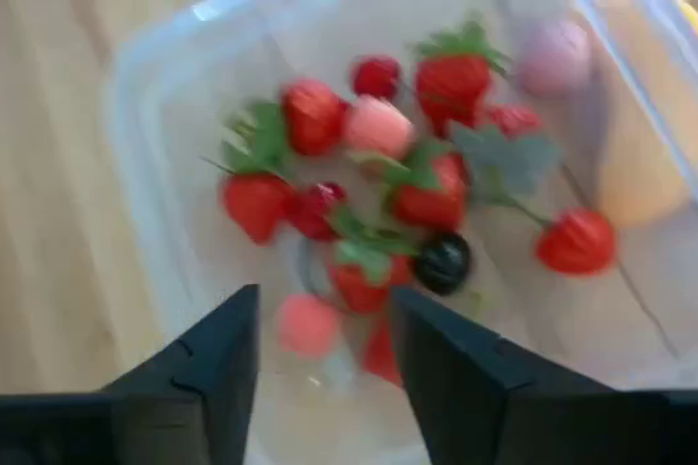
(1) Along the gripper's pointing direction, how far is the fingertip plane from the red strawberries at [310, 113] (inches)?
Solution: 3.2 in along the approach axis.
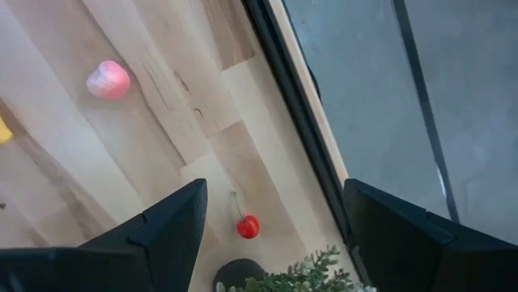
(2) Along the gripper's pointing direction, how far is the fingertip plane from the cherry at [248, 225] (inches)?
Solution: 5.9 in along the approach axis.
